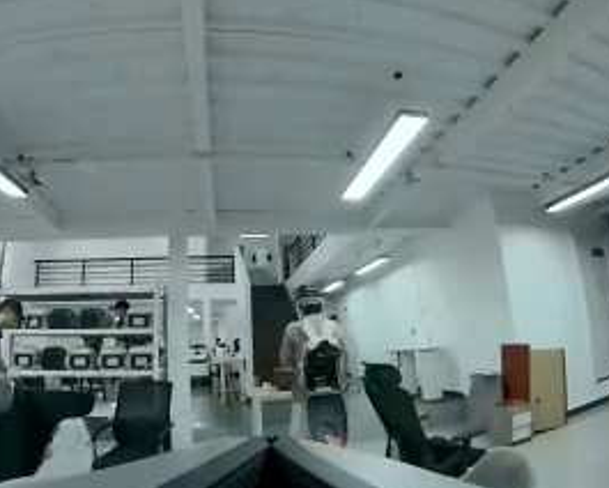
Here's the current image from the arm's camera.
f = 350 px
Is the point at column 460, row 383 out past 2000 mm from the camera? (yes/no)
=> Yes
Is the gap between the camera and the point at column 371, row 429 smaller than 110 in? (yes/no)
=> No
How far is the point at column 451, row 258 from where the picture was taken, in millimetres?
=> 4757 mm
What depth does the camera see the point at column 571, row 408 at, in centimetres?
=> 347.8 cm
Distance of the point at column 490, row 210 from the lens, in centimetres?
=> 407.9 cm
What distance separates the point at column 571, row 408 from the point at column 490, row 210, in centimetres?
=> 267.2 cm
